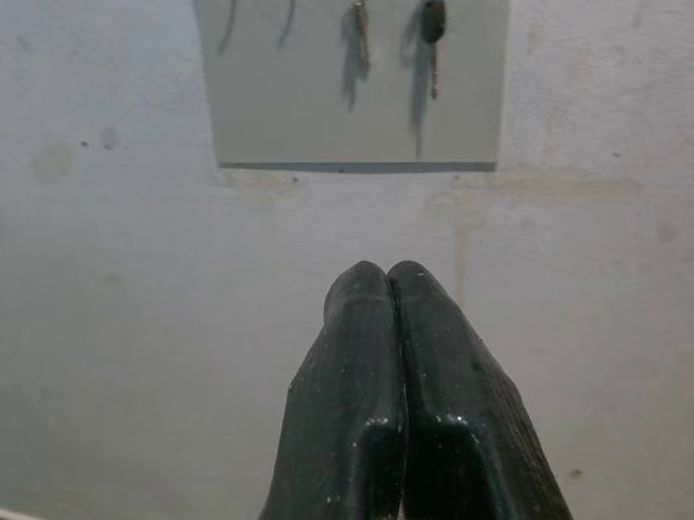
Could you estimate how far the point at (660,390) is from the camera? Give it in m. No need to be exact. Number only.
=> 0.44
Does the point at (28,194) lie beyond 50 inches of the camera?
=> no
